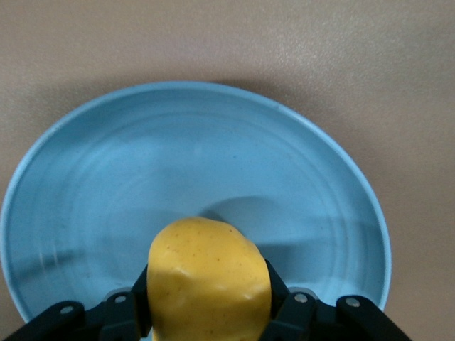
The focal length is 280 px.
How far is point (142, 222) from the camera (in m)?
0.15
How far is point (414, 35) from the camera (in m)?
0.12
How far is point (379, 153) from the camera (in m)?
0.14
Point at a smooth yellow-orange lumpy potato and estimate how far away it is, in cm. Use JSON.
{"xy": [209, 293], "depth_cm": 11.0}
